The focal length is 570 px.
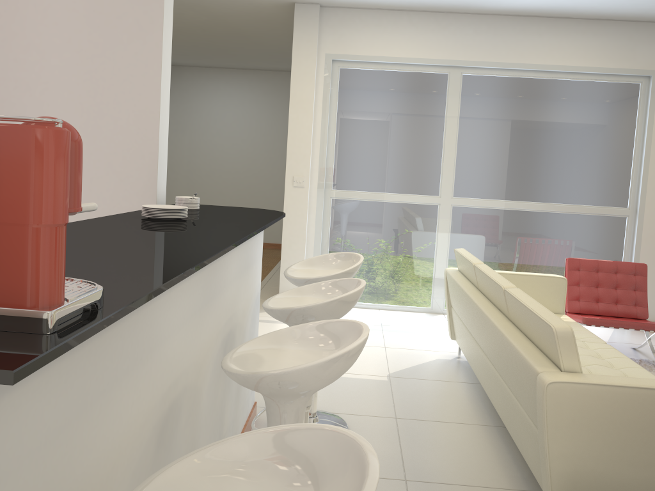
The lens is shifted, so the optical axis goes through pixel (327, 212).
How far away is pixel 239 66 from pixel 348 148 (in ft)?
14.9

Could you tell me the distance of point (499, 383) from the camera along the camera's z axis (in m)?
3.05

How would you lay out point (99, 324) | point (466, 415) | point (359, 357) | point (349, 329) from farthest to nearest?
point (359, 357), point (466, 415), point (349, 329), point (99, 324)

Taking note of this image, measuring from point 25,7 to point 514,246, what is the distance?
493 cm

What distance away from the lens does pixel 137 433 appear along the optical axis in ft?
4.75

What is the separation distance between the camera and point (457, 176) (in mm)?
6054

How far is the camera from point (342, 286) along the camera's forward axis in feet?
8.51

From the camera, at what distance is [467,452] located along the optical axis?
10.1 ft

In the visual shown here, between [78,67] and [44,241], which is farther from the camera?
[78,67]

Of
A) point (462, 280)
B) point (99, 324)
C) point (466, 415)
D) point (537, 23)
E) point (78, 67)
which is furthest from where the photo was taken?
point (537, 23)

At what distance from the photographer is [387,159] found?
6080mm

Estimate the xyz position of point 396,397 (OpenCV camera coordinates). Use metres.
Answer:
(0.46, 1.24, 3.78)

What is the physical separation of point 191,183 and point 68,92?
23.4 feet

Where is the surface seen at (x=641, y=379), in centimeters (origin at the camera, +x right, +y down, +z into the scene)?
(123, 65, 221)

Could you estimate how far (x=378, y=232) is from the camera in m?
6.14

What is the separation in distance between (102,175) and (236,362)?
1999 millimetres

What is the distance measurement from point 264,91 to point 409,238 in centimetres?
509

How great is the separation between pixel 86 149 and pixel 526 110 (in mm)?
4463

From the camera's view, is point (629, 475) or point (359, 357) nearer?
point (629, 475)

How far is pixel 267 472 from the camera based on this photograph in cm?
109

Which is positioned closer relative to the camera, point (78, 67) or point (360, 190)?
point (78, 67)

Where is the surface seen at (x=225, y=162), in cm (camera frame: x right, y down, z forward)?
(-185, -89, 1025)

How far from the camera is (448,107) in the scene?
19.7 feet
